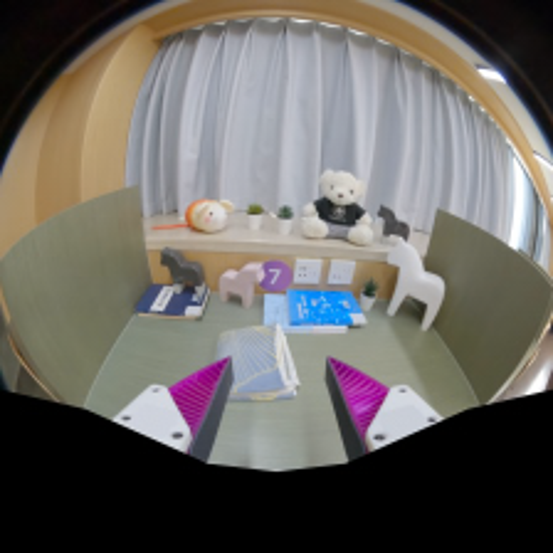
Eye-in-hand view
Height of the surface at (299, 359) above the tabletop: 0.0 cm
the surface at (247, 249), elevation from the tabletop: 16.8 cm
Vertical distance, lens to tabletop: 42.7 cm
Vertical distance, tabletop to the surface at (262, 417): 0.0 cm
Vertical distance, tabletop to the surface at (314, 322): 2.3 cm
